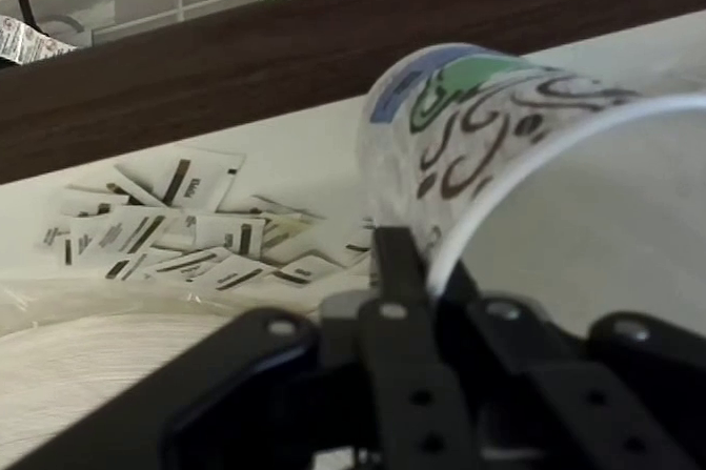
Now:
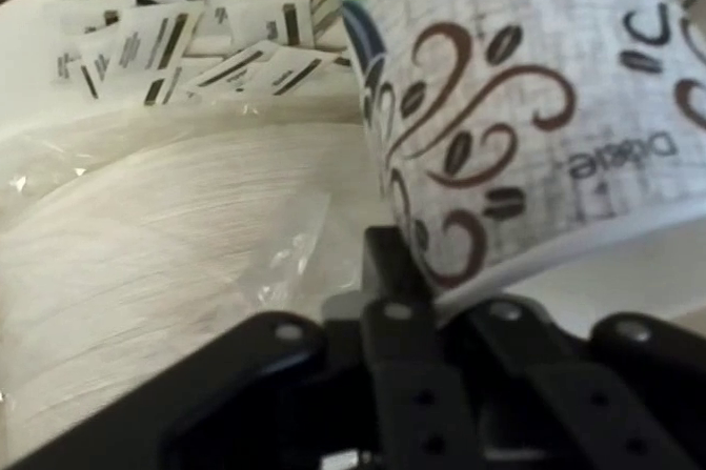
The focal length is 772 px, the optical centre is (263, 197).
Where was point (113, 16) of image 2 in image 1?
[105, 208]
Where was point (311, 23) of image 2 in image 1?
[261, 241]
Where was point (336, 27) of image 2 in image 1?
[280, 246]
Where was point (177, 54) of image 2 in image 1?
[147, 244]
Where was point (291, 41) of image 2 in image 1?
[242, 251]
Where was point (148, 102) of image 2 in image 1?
[110, 276]
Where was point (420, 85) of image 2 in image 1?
hidden
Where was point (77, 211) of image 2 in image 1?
[22, 359]
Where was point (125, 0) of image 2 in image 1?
[119, 198]
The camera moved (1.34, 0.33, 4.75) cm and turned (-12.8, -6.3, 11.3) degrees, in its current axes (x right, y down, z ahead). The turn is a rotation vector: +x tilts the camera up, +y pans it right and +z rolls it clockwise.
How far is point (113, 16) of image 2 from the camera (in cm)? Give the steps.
In image 1: (105, 208)
Lens distortion: small
Corrected for the turn = (105, 208) rotated by (12.8, 6.3, -11.3) degrees = (178, 58)
Parallax in x = 178 - 113 = 65 px
Pixels from centre = 178 - 263 = -85 px
Depth = (focal length × move right - pixels from centre × move ahead) / parallax = (772 × 1.34 - (-85) × 4.75) / 65 = (1034.48 - (-403.75)) / 65 = 1438.23 / 65 = 22.1 cm
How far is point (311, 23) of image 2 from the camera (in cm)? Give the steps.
In image 1: (261, 241)
Lens distortion: small
Corrected for the turn = (261, 241) rotated by (12.8, 6.3, -11.3) degrees = (338, 59)
Parallax in y = 59 - 23 = 36 px
Pixels from centre = 59 - 197 = -138 px
Depth = (focal length × move down - pixels from centre × move ahead) / parallax = (772 × 0.33 - (-138) × 4.75) / 36 = (254.76 - (-655.5)) / 36 = 910.26 / 36 = 25.3 cm
